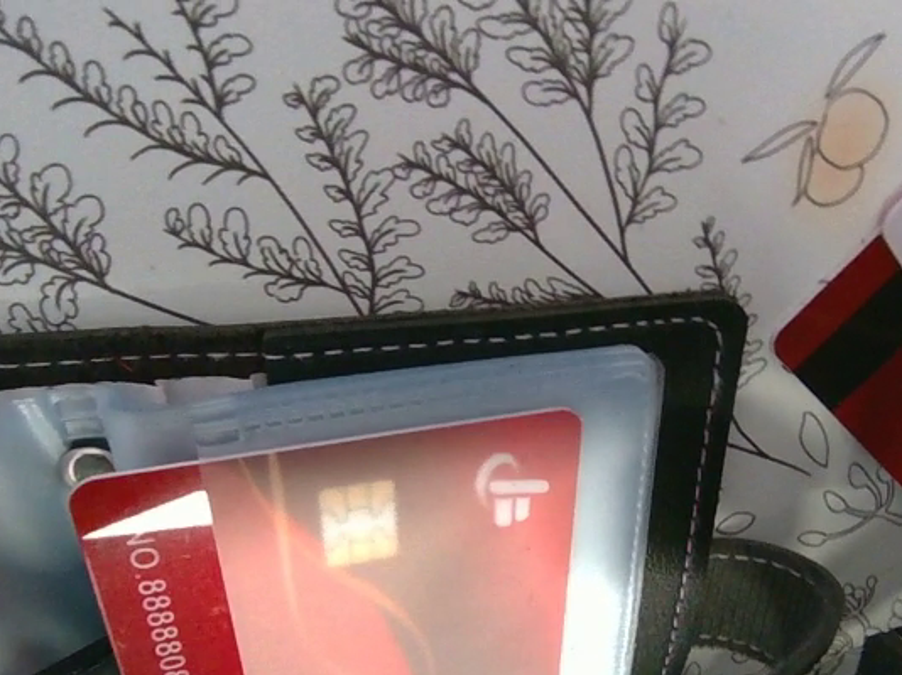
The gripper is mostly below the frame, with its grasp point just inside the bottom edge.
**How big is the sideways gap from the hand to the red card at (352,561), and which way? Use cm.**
Estimate: 1.9 cm to the left.

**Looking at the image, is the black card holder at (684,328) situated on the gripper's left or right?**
It's right for the black card holder at (684,328).

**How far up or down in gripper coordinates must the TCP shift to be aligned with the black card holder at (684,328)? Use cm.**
The gripper should go 4.2 cm up.

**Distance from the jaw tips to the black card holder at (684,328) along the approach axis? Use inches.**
I'd say 0.5 in.

